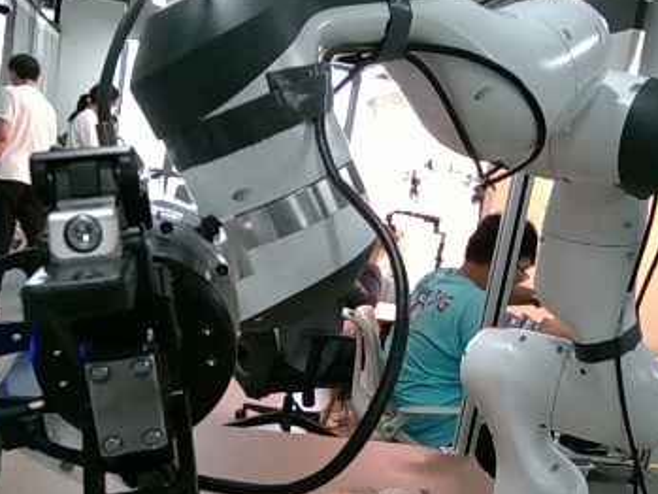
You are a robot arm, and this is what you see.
[request] Tell me how far into the scene the surface at column 468, row 491 sits, measured from the camera. Answer in centimetres. Format: JSON
[reply] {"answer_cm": 136.6}
[request] Tell me how far into the scene the surface at column 166, row 477 sits, measured from the camera. Answer in centimetres. Format: JSON
[reply] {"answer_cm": 29.0}
[request] Tell me how far into the scene the surface at column 163, row 119 sits, measured from the camera. Answer in centimetres. Format: JSON
[reply] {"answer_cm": 40.3}
[request] Tell me how far into the scene the surface at column 38, row 289 sits, measured from the camera. Answer in centimetres. Format: JSON
[reply] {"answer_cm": 24.3}
[request] Tell me how far into the scene the surface at column 332, row 246 sits, measured from the camera. Answer in centimetres. Format: JSON
[reply] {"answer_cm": 40.2}
[request] Tell me how far into the scene the surface at column 266, row 208 sits, measured from the camera. Answer in centimetres. Format: JSON
[reply] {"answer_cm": 39.6}
[request] How far does the camera sit from the surface at column 146, row 44, in centimetres? Format: JSON
[reply] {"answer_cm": 41.5}
